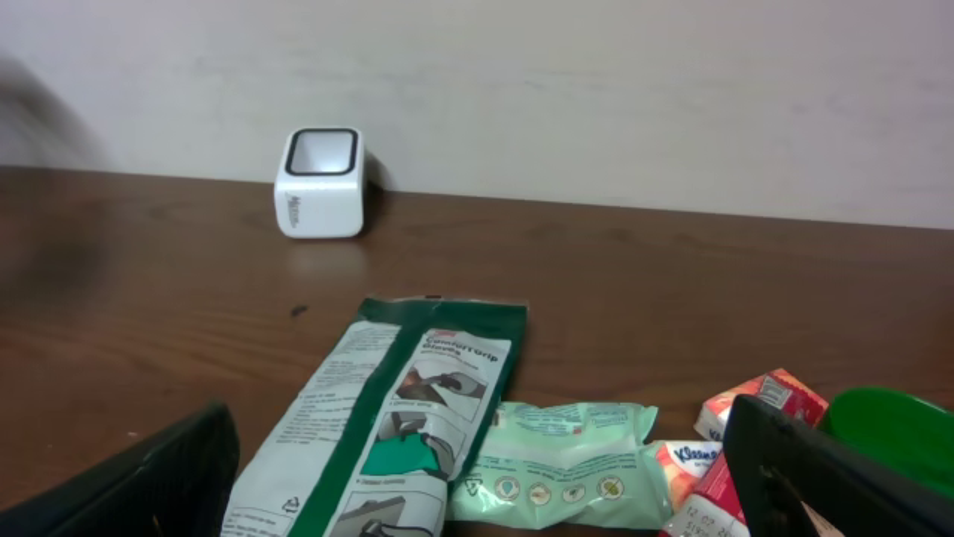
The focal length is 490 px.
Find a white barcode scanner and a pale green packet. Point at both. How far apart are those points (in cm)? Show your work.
White barcode scanner: at (319, 181), depth ≈ 48.9 cm
Pale green packet: at (564, 469), depth ≈ 26.0 cm
Difference in the image plane ≈ 28.3 cm
Depth difference = 48.9 − 26.0 = 22.9 cm
Distance = √(difference in the image plane² + depth difference²) = √(28.3² + 22.9²) = 36.4 cm
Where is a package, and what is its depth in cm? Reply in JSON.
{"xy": [365, 449], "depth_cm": 25.7}
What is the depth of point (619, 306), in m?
0.425
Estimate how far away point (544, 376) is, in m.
0.348
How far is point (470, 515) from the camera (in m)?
0.244
